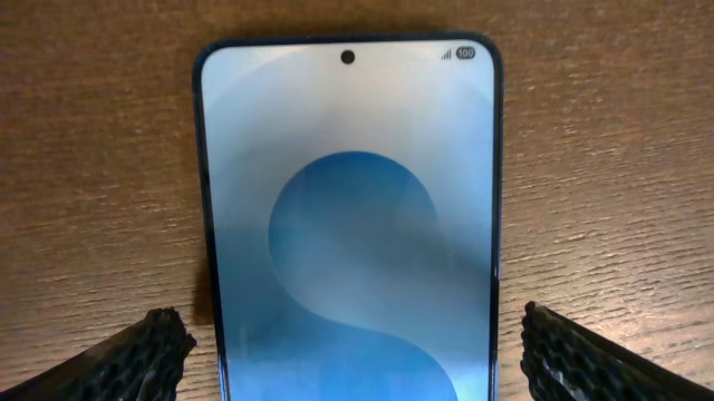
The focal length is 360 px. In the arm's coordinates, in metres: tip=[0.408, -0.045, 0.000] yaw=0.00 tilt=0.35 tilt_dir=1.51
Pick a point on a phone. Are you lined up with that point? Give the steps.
Phone: at (348, 123)
Where the gripper would land: (354, 325)
Offset right in the image ≈ -0.002 m
Offset up in the image ≈ 0.054 m
Image right, in the arm's axes = (cos(yaw), sin(yaw)) = (cos(0.00), sin(0.00)) = (1.000, 0.000)
Image up, in the arm's axes = (-sin(yaw), cos(yaw)) = (0.000, 1.000)
Move = offset right × image right + offset up × image up = -0.002 × (1.000, 0.000) + 0.054 × (0.000, 1.000) = (-0.002, 0.054) m
Goal = tip + move = (0.408, -0.045) + (-0.002, 0.054) = (0.406, 0.009) m
Distance to move = √((-0.002)² + 0.054²) = 0.054 m
Lined up (within 0.02 m)? 0.054 ≥ 0.02, so no
